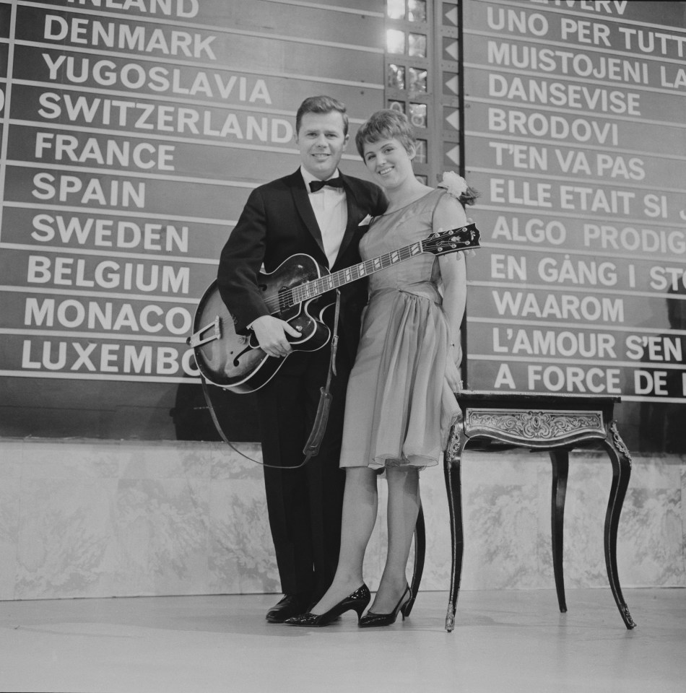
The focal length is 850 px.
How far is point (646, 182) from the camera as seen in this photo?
4.09 metres

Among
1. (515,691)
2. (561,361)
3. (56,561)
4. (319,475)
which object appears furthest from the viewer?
(561,361)

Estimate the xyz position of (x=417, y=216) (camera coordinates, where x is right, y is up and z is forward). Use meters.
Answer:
(0.23, 0.40, 2.60)

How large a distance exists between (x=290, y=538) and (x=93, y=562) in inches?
40.4

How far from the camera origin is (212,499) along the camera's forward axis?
3393 millimetres

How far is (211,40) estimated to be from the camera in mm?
3686

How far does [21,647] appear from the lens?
76.3 inches

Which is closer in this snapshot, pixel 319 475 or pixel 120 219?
pixel 319 475

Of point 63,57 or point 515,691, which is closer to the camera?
point 515,691

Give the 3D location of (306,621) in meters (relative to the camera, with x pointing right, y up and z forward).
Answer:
(-0.10, -0.77, 2.38)

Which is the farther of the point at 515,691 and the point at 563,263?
the point at 563,263

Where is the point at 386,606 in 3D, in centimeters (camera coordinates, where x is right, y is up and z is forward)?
(13, -75, 246)

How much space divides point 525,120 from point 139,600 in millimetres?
2691

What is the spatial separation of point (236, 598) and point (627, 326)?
2.14m

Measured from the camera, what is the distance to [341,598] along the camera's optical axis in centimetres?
243

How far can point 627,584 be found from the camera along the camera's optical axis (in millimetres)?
3738

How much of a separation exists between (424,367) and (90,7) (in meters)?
2.24

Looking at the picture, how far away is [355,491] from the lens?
8.30ft

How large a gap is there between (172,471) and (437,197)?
5.06ft

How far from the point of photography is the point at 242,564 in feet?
11.1

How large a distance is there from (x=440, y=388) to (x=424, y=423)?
12 cm

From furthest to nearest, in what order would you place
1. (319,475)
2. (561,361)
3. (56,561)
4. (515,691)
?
(561,361)
(56,561)
(319,475)
(515,691)

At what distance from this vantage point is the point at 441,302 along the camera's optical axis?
2.64 metres
